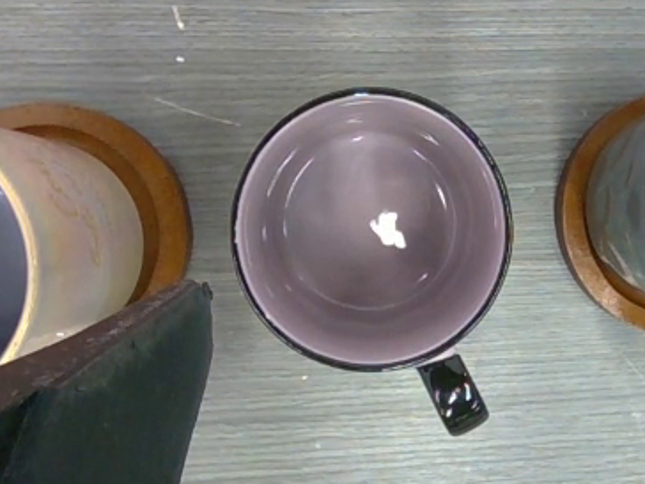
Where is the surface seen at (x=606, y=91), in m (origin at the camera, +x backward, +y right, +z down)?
(-0.328, 0.128, -0.068)

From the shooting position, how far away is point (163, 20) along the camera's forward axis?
0.334 meters

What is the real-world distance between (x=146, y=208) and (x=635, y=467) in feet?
0.794

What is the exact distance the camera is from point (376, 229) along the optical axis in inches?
12.94

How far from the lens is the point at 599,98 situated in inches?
12.90

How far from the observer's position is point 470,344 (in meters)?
0.337

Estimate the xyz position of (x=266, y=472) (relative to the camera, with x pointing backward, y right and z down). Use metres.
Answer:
(-0.341, -0.022, 0.099)

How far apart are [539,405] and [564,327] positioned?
37mm

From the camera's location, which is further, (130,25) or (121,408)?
(130,25)

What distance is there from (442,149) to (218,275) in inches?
4.30

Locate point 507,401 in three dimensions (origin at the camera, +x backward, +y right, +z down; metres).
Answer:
(-0.336, 0.083, 0.071)

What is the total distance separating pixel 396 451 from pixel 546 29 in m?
0.198

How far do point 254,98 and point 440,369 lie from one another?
147 mm

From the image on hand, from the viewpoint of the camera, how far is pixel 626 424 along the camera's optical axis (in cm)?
33.4

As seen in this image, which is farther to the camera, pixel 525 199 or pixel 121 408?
pixel 525 199

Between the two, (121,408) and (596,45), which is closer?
(121,408)

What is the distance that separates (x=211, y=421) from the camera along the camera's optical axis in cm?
34.1

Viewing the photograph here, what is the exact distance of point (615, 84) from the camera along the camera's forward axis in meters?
0.327

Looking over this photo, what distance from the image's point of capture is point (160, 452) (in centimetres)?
13.1

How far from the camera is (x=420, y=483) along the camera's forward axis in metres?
0.339

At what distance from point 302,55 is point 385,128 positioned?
0.049 meters
